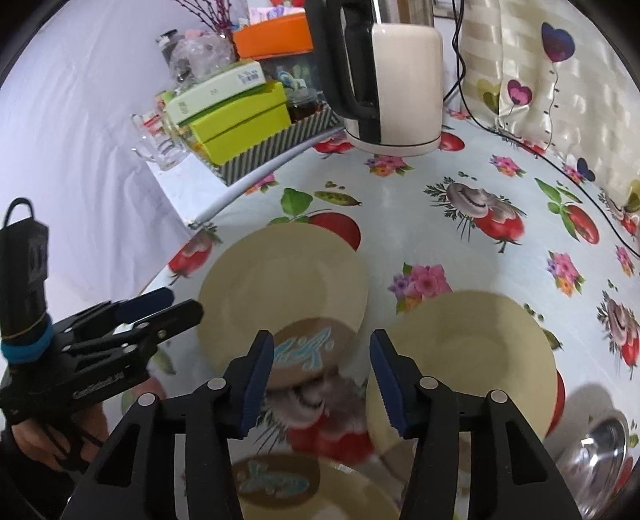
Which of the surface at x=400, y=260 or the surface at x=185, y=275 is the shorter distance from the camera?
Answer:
surface at x=400, y=260
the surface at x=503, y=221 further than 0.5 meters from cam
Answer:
no
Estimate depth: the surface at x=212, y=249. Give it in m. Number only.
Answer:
0.261
